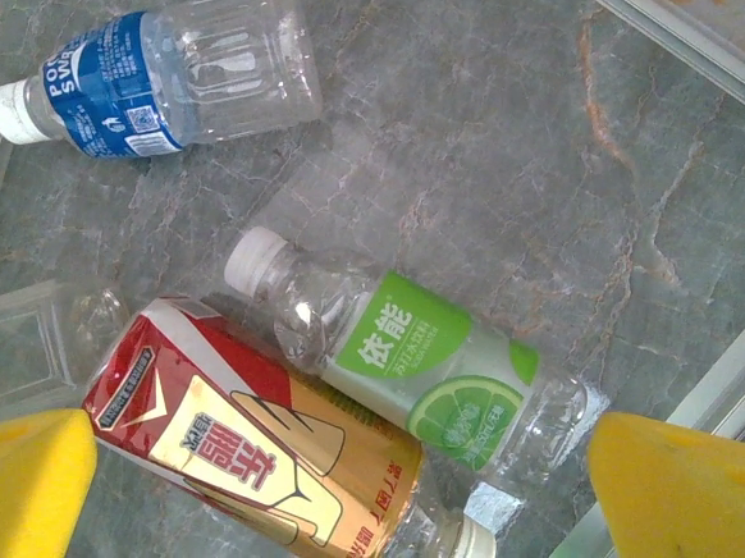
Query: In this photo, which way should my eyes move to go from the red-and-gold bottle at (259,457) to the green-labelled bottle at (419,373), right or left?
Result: right
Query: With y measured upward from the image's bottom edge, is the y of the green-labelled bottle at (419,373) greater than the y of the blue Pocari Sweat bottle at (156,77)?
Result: no
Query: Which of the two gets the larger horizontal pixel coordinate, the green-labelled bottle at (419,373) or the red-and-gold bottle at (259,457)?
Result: the green-labelled bottle
